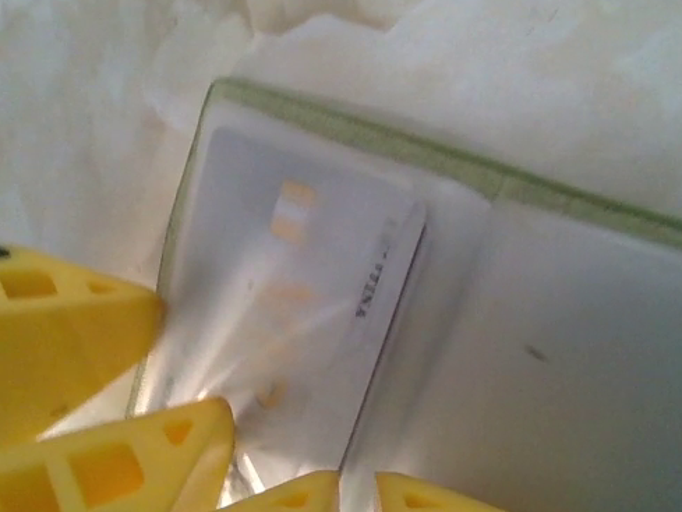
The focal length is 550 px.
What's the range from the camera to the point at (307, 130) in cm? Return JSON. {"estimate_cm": 11.7}
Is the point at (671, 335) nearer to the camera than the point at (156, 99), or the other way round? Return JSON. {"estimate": "point at (671, 335)"}
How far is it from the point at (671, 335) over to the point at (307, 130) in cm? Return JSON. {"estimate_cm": 7.8}
